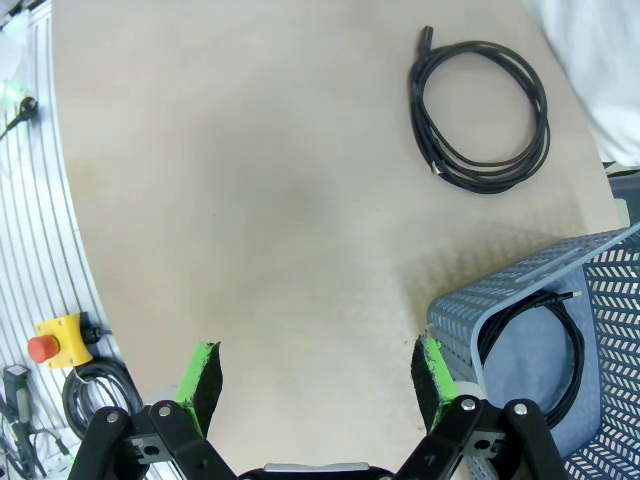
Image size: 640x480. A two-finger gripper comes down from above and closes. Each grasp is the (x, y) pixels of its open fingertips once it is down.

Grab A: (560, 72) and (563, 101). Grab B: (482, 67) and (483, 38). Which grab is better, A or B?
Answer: B

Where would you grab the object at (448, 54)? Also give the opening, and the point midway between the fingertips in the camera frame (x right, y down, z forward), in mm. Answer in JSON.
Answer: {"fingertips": [[507, 147], [533, 186]], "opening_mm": 50, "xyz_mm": [213, -85, 337]}

